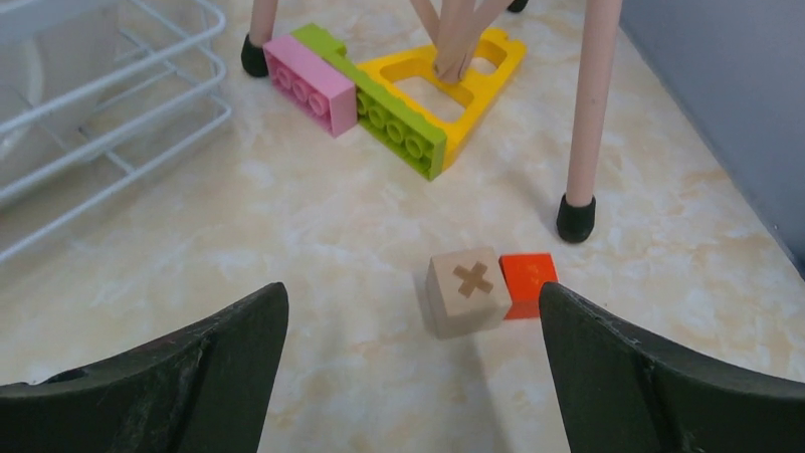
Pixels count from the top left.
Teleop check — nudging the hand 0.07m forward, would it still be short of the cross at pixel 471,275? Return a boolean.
false
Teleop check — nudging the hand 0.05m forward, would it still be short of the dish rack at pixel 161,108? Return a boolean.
true
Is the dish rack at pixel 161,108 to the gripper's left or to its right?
left
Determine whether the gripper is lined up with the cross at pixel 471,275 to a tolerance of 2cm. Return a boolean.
false
